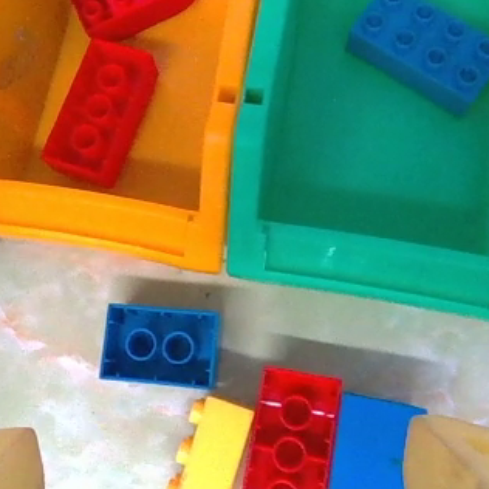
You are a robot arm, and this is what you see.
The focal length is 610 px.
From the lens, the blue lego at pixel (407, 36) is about 27.0 centimeters away.
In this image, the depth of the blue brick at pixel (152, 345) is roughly 25.9 centimeters.
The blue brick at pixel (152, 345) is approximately 3.0 centimeters in width.
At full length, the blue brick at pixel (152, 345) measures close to 4.8 centimeters.
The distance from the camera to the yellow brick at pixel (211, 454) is 23.0 centimeters.
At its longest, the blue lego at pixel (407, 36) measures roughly 6.3 centimeters.
